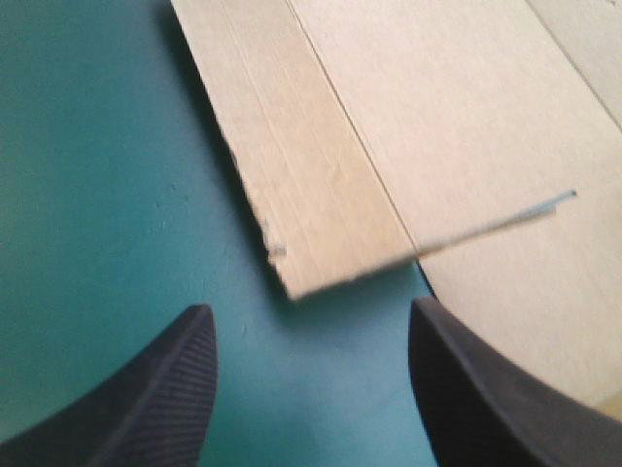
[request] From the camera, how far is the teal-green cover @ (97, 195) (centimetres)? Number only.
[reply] 27.6
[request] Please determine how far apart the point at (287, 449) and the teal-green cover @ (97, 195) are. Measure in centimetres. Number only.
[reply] 17.1
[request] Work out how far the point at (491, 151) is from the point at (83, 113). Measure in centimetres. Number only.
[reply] 25.3
